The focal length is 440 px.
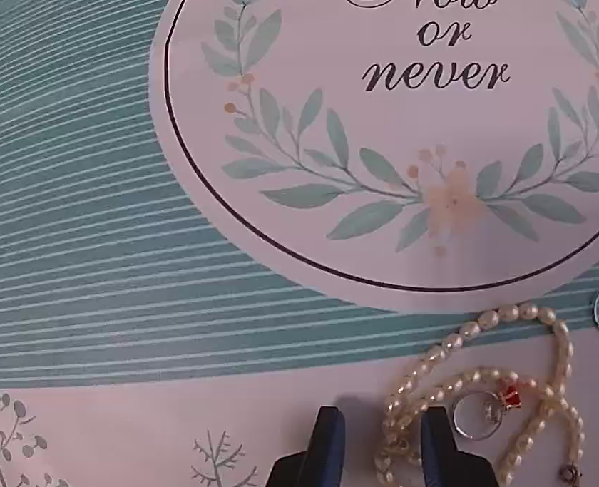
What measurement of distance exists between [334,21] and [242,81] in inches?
1.61

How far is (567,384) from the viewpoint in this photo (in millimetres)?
119

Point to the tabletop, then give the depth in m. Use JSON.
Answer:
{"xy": [74, 252], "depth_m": 0.143}

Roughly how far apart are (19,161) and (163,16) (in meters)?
0.081

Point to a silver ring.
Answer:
(475, 416)

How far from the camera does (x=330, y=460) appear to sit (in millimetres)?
91

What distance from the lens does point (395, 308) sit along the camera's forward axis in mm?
129

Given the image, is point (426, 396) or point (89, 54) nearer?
point (426, 396)

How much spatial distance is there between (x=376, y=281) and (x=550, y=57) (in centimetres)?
11.2

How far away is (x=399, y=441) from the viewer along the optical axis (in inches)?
4.80

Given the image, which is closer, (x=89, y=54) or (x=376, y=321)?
(x=376, y=321)

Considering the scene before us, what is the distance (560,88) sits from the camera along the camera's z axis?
137 millimetres

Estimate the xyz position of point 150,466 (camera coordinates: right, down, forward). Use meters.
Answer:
(-0.053, 0.072, 0.128)

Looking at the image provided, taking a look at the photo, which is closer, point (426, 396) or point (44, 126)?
point (426, 396)

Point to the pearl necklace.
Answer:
[537,380]

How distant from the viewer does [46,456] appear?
0.435 ft

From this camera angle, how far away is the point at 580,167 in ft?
0.431

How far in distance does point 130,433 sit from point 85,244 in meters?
0.066

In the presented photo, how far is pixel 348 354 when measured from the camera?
0.129 metres

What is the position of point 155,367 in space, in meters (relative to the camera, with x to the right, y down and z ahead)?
(-0.048, 0.038, 0.134)
